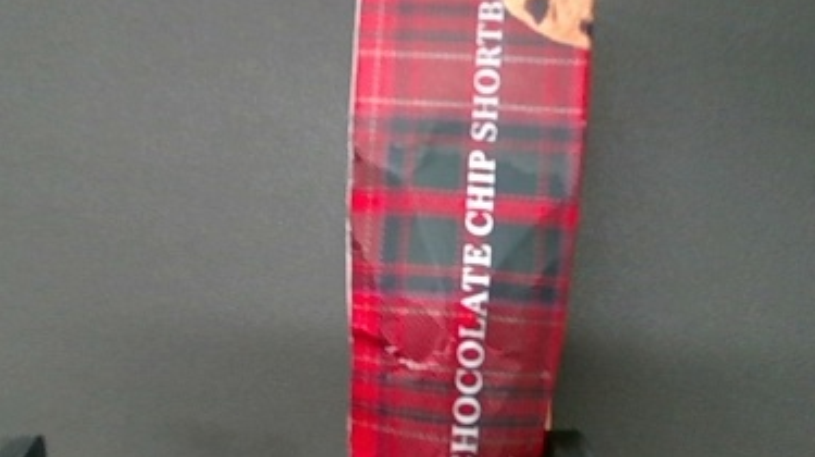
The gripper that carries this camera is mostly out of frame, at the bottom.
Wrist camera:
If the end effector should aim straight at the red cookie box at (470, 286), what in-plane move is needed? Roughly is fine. Jog 3 cm to the right and 4 cm up.
